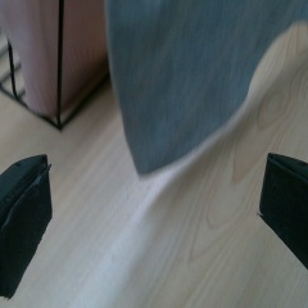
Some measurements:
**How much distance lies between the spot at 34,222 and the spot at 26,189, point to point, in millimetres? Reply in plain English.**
The segment joining the spot at 34,222 and the spot at 26,189 has a length of 11 millimetres.

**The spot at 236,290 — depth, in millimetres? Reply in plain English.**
The distance between the lens and the spot at 236,290 is 199 millimetres.

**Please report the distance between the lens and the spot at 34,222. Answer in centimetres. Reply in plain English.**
From the lens, the spot at 34,222 is about 8.1 centimetres away.

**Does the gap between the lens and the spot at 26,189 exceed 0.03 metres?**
yes

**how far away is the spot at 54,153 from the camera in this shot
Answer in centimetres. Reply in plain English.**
The range from the camera to the spot at 54,153 is 24.5 centimetres.

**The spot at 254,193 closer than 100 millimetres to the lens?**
no

